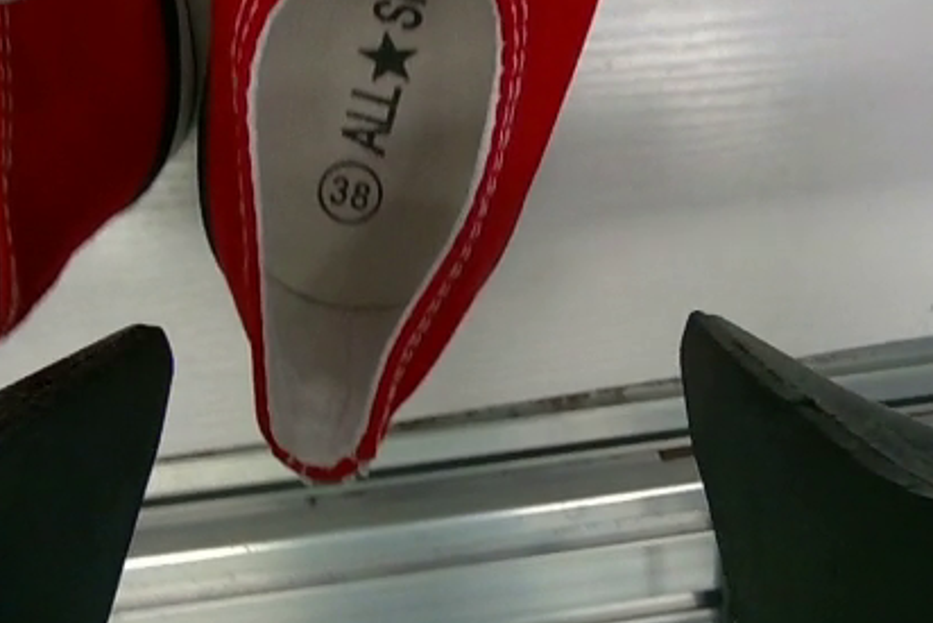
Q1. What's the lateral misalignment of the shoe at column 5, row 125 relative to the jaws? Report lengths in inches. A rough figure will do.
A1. Should be 2 in left.

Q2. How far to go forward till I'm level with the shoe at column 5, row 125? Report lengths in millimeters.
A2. It's 9 mm.

